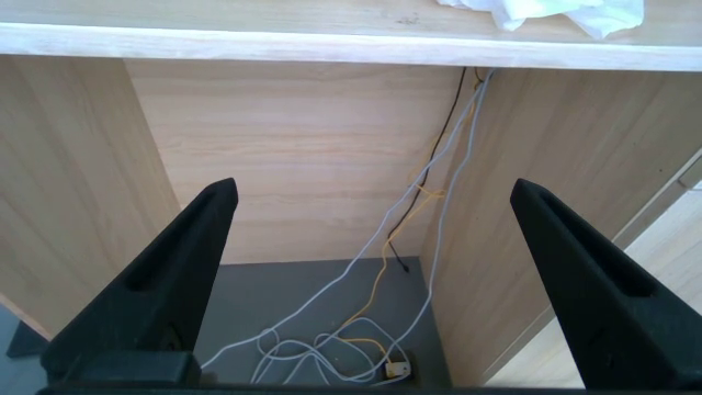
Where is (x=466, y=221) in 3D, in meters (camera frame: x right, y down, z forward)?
(0.281, 0.021, 0.906)

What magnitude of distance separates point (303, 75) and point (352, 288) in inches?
26.58

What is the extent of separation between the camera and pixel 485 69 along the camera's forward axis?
0.759 metres

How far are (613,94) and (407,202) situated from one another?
24.58 inches

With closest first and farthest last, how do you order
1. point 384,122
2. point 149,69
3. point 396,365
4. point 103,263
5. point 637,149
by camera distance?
1. point 637,149
2. point 103,263
3. point 149,69
4. point 384,122
5. point 396,365

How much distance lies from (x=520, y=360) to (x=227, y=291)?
830 mm

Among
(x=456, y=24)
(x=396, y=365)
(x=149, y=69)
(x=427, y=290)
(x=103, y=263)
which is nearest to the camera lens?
(x=456, y=24)

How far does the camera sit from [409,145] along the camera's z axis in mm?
925

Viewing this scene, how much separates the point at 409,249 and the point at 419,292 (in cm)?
14.0

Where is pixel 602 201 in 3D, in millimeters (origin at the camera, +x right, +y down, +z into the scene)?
(344, -16, 508)

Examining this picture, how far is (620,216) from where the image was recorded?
482 millimetres

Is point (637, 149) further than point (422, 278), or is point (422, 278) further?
point (422, 278)

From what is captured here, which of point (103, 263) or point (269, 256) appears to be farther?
point (269, 256)

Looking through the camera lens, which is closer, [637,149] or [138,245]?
[637,149]

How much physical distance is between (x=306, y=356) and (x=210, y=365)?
0.860 feet

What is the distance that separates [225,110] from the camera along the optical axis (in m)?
0.808

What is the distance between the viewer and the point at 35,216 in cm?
48.5

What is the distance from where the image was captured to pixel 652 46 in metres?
0.245

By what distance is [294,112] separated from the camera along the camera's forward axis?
83.0 centimetres

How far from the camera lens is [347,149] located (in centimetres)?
91.9

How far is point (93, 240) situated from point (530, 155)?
755mm

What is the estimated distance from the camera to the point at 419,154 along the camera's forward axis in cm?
94.9

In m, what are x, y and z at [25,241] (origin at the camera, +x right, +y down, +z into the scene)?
(-0.411, 0.035, 0.470)
